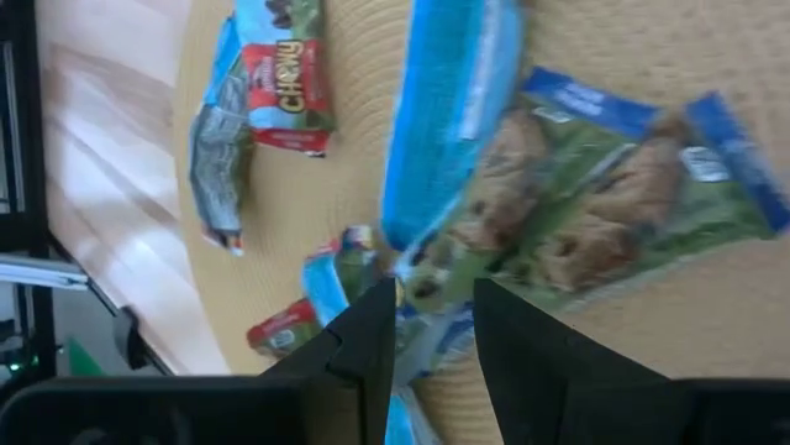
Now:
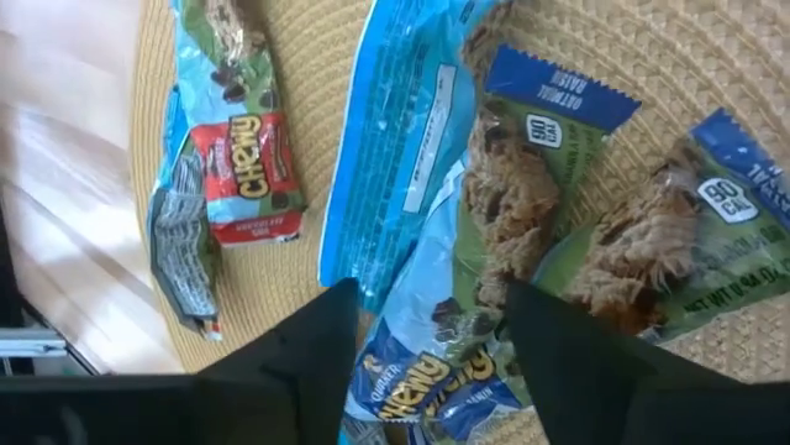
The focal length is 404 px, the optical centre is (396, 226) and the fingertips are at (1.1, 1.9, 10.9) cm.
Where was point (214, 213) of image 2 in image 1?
[255, 119]
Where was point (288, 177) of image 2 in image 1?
[322, 99]
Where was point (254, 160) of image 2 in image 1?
[295, 78]
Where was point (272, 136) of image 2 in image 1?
[312, 60]
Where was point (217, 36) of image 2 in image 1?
out of view
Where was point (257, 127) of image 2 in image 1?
[300, 51]
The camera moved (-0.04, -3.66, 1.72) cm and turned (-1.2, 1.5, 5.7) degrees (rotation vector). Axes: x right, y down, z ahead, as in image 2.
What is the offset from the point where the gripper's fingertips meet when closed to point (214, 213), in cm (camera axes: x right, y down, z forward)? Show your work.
Match in image 1: (255, 119)
Lens distortion: small
With the camera's turn undone = (255, 119) rotated by (1.2, -1.5, -5.7) degrees = (232, 124)
Disparity in y = 124 - 213 = -89 px
Pixels from centre = 124 - 226 = -102 px
Depth = (focal length * move down - pixels from centre * move ahead) / disparity = (404 * (-3.66) - (-102) * 1.72) / (-89) = (-1478.64 - (-175.44)) / (-89) = -1303.2 / (-89) = 14.6 cm
Right of the camera = (x - centre x) * depth / focal length = (214 - 396) * 14.6 / 404 = -6.6 cm
Down from the camera = (y - centre y) * depth / focal length = (213 - 226) * 14.6 / 404 = -0.5 cm
From the fingertips = (right, down, depth) - fingertips = (-6.6, -0.5, 14.6) - (1.1, 1.9, 10.9) = (-7.7, -2.4, 3.7) cm
Between the fingers? no
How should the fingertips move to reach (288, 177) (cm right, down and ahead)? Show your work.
Match in image 1: (322, 99)
Lens distortion: small
With the camera's turn undone = (322, 99) rotated by (1.2, -1.5, -5.7) degrees = (298, 98)
Disparity in y = 98 - 177 = -79 px
Pixels from centre = 98 - 226 = -128 px
Depth = (focal length * move down - pixels from centre * move ahead) / disparity = (404 * (-3.66) - (-128) * 1.72) / (-79) = (-1478.64 - (-220.16)) / (-79) = -1258.48 / (-79) = 15.9 cm
Right of the camera = (x - centre x) * depth / focal length = (288 - 396) * 15.9 / 404 = -4.3 cm
Down from the camera = (y - centre y) * depth / focal length = (177 - 226) * 15.9 / 404 = -1.9 cm
From the fingertips = (right, down, depth) - fingertips = (-4.3, -1.9, 15.9) - (1.1, 1.9, 10.9) = (-5.4, -3.8, 5.0) cm
Between the fingers? no
